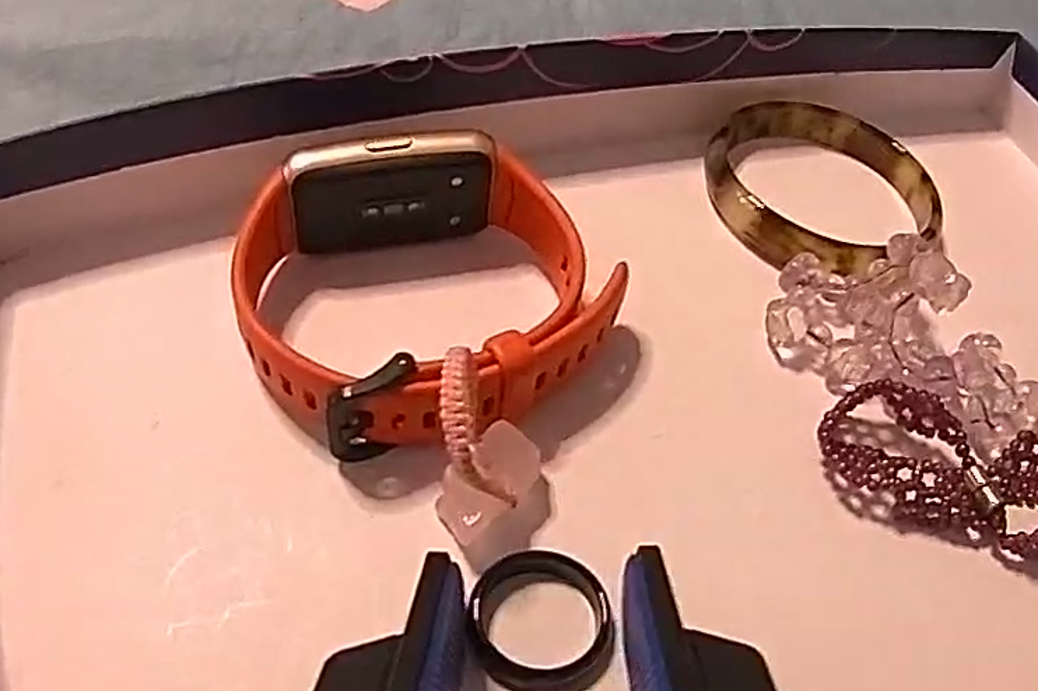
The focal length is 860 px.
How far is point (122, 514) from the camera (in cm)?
13.3
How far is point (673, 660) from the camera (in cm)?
9.4
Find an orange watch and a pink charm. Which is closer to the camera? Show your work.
Orange watch: at (417, 185), depth ≈ 16.6 cm
Pink charm: at (495, 507), depth ≈ 13.5 cm
Depths: 13.5 < 16.6
Closer: pink charm
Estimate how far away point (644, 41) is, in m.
0.191
